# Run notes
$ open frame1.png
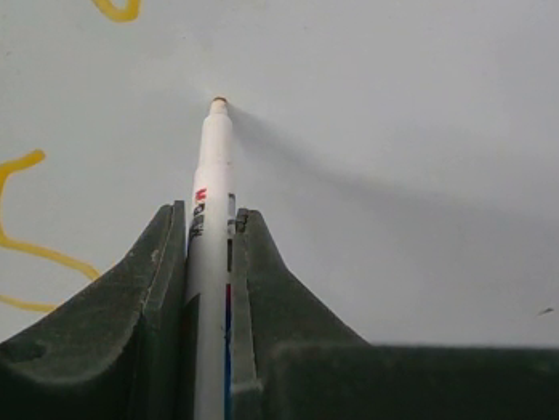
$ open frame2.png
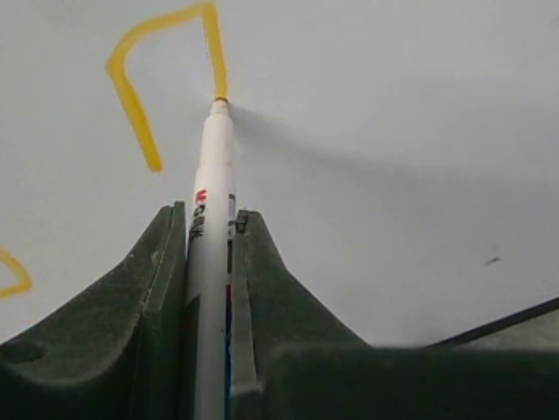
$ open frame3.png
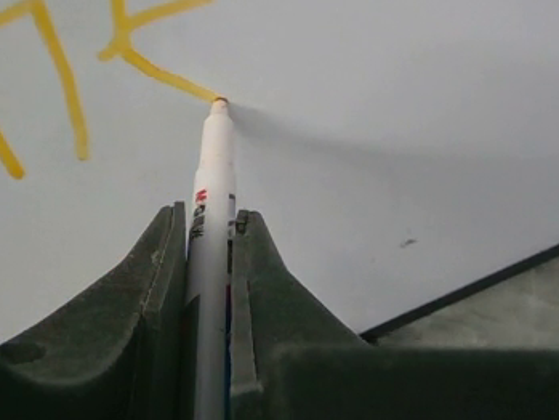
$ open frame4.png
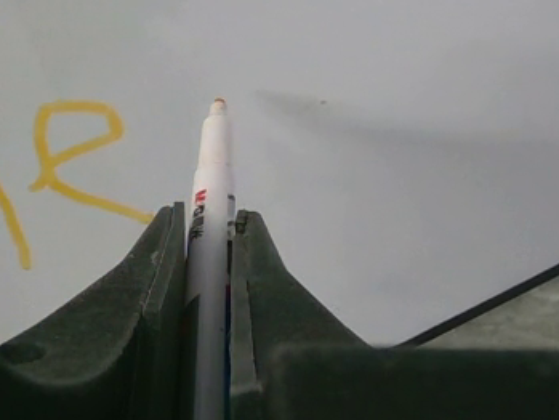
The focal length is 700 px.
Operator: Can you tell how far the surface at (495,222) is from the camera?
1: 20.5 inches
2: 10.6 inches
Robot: 2
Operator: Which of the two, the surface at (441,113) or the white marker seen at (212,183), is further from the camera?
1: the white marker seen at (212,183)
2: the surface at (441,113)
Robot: 2
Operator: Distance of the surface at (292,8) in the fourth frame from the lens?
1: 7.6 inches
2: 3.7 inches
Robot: 1
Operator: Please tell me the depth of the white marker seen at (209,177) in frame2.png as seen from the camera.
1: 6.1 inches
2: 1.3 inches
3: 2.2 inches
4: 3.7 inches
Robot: 1
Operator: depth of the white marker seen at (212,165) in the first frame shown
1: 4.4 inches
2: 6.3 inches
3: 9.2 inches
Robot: 2
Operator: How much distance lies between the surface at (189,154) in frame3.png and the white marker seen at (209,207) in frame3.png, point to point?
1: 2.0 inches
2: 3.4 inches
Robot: 1
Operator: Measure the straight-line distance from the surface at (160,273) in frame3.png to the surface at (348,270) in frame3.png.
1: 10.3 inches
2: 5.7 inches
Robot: 2
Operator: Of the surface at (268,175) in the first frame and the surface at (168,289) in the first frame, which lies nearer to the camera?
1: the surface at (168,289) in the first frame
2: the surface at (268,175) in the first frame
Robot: 1
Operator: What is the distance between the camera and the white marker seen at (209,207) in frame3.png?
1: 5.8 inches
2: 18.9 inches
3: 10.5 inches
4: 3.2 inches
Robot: 1
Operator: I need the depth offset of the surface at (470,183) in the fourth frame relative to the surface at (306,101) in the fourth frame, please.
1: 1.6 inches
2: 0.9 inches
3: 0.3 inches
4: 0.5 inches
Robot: 1
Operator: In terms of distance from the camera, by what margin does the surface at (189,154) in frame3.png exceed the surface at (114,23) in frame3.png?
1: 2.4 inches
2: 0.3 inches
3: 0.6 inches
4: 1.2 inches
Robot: 4
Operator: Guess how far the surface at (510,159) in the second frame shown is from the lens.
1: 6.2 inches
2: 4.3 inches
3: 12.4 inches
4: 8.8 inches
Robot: 4
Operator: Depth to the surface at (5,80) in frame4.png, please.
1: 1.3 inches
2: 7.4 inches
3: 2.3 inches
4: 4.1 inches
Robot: 2
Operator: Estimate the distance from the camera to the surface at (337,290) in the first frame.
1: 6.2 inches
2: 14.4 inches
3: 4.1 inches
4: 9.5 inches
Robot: 4
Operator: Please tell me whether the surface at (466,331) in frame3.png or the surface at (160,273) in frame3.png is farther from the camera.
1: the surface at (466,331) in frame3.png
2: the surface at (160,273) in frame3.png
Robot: 1
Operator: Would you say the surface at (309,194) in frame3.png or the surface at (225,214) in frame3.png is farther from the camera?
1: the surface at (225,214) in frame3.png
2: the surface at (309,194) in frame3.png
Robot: 2
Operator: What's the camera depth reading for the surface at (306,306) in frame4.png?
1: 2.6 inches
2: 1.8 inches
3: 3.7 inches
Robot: 3
